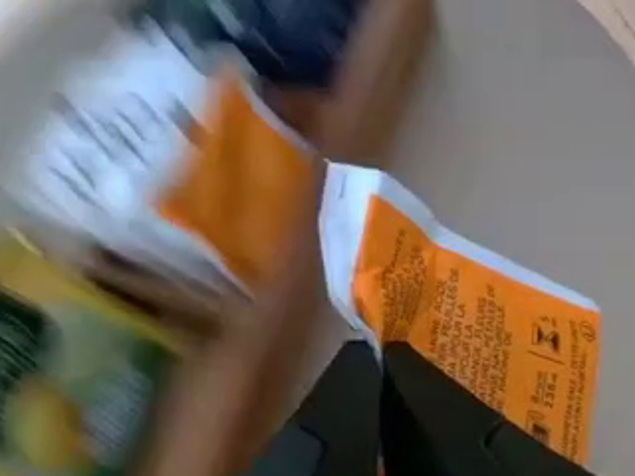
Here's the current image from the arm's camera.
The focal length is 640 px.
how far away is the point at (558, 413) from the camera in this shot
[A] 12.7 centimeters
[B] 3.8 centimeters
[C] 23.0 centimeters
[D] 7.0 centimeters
A
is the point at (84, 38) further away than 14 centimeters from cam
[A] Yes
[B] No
A
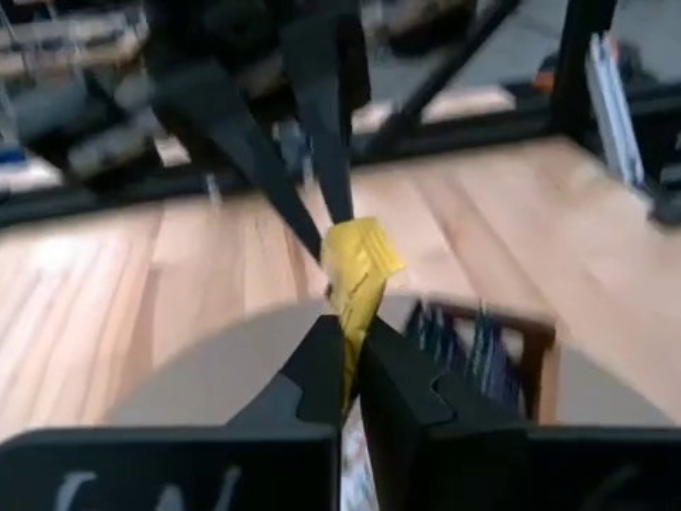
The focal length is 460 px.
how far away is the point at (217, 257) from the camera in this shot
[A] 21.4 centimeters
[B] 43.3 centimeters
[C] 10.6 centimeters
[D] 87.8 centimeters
B
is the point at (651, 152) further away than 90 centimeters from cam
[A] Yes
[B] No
B
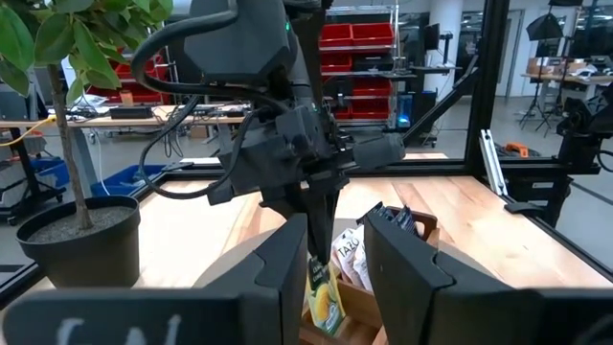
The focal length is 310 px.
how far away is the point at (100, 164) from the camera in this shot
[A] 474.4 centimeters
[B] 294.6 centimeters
B
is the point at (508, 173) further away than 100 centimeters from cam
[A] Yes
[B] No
B
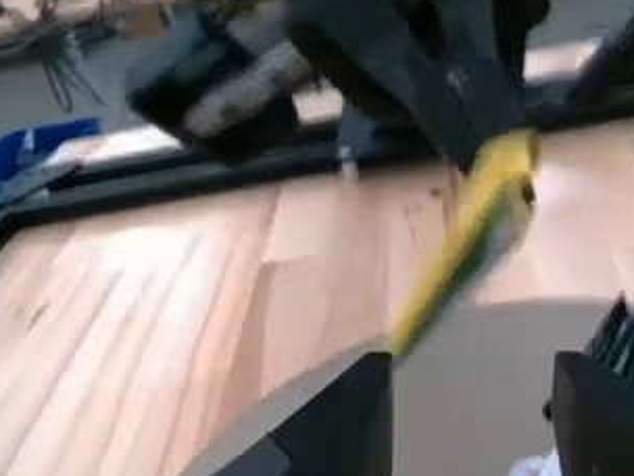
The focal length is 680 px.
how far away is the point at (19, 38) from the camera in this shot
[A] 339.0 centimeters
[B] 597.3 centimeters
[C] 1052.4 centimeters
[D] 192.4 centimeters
D
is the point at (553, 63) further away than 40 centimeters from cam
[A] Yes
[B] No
A
